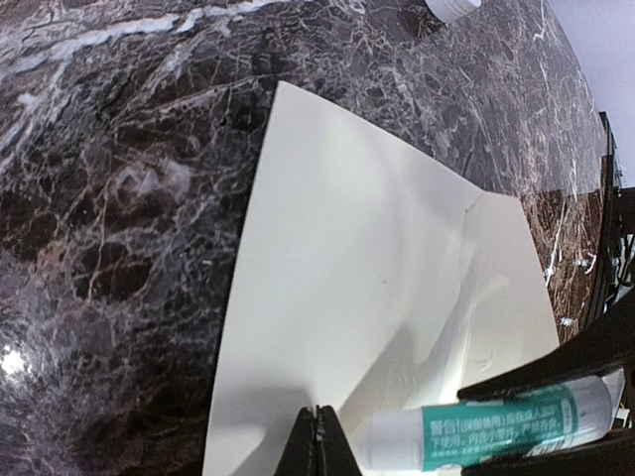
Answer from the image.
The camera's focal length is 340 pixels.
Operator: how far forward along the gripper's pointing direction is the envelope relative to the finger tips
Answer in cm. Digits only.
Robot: 3.4
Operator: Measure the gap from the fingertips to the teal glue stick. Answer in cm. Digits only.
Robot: 7.2
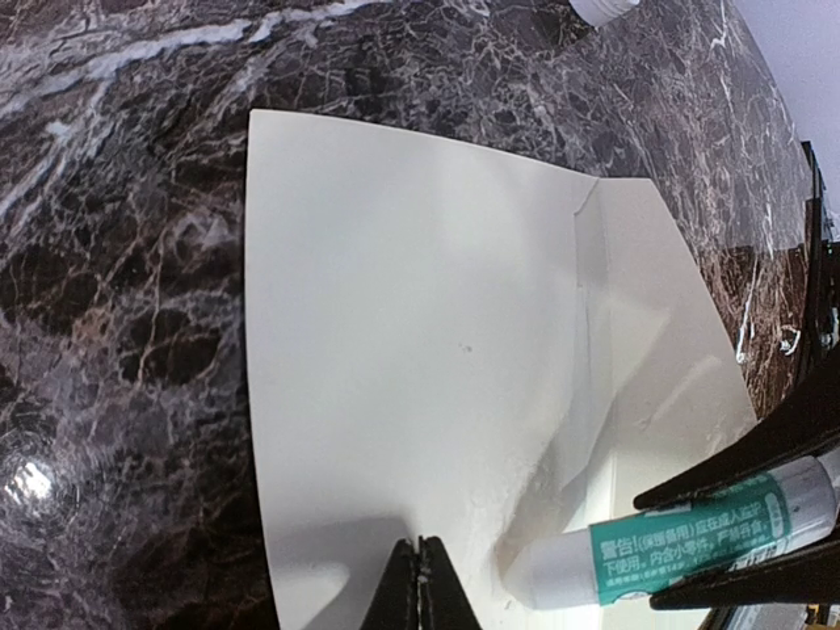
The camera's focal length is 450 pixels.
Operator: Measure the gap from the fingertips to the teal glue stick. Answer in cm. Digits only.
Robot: 8.6
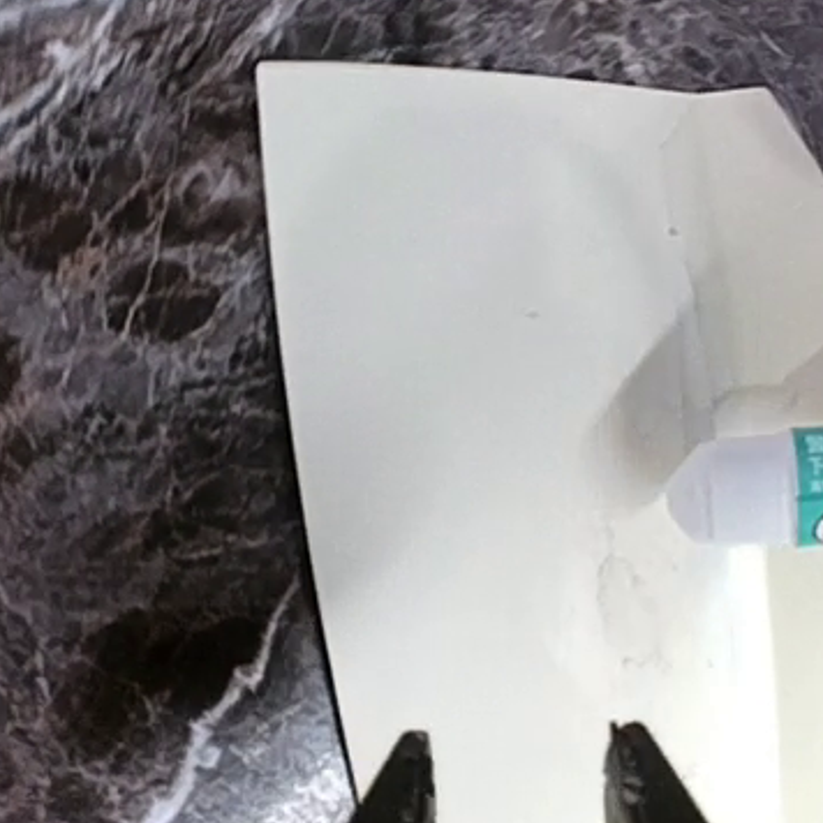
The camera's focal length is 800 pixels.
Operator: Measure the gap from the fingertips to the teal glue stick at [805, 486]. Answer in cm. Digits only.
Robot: 7.1
